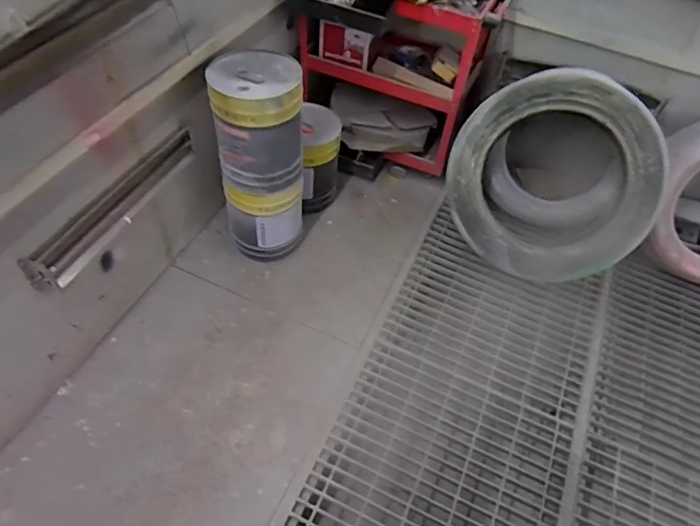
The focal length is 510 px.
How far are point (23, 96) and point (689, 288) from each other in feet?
7.034

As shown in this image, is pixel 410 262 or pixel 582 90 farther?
pixel 410 262

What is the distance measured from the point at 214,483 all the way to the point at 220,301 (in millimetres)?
541

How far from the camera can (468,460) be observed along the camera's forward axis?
1501 millimetres

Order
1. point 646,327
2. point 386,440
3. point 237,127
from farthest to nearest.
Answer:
point 646,327, point 386,440, point 237,127

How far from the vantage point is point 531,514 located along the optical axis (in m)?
1.415

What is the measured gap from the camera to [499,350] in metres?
1.719

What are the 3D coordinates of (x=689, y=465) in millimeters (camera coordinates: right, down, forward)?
(1039, 619, 1548)

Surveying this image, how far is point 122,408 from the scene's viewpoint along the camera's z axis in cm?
142.3

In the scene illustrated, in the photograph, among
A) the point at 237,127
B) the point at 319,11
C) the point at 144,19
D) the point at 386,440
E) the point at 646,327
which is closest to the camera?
the point at 144,19

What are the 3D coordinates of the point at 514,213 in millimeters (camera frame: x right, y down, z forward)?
(621, -187, 1902)

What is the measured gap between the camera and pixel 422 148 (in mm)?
2086

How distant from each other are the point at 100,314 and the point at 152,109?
1.924ft

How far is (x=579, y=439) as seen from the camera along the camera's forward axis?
1.542 metres

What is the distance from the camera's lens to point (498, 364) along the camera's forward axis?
66.07 inches

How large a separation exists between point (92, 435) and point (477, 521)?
107.7cm

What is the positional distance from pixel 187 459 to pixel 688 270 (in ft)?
6.008

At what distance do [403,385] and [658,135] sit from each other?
1.072 meters

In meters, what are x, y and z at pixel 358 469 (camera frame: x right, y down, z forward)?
(0.025, 0.589, 1.442)

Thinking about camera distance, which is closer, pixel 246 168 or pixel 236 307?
pixel 246 168

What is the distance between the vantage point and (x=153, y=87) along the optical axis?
127.0cm

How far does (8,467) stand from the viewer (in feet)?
4.193
